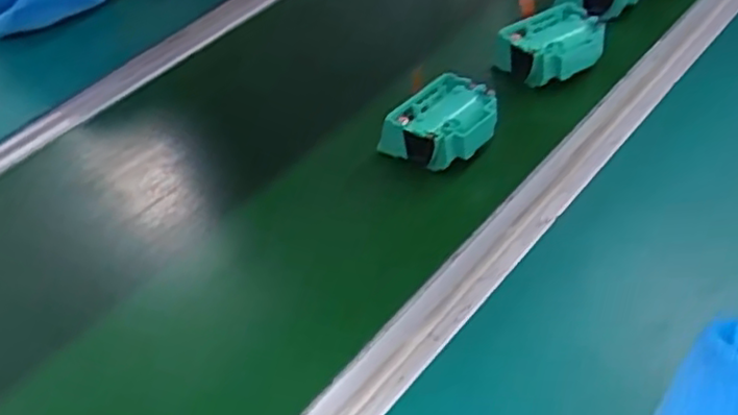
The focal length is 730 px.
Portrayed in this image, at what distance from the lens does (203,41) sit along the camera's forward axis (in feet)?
2.549

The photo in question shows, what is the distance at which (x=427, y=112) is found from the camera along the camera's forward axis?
573mm

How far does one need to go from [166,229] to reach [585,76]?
21.03 inches

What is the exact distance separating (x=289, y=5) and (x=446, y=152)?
13.80 inches

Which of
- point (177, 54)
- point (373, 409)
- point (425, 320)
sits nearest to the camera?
point (373, 409)

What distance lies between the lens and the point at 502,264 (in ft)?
1.580

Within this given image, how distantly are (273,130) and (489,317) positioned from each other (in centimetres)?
53.9

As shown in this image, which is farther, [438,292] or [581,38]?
[581,38]

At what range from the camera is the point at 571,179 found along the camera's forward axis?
53.3 cm

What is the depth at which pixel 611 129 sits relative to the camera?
0.563 m

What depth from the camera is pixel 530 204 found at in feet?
1.697

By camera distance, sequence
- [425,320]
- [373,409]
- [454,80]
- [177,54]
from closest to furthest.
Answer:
[373,409] < [425,320] < [454,80] < [177,54]

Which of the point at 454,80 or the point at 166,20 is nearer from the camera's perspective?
the point at 454,80

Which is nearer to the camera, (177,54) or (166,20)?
(177,54)

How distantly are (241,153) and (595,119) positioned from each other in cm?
48.3

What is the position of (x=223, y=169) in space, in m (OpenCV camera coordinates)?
(-0.181, -0.047, 0.912)

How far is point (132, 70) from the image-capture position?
757 mm

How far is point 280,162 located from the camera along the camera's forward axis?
96.4 cm

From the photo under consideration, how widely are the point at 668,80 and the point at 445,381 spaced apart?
329 mm

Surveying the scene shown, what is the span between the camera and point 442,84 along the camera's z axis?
22.66 inches

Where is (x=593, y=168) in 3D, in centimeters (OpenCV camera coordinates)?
(16.6, -2.9, 54.2)

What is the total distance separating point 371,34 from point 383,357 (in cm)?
58.1

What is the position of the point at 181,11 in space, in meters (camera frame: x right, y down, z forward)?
(-0.254, -0.266, 0.997)
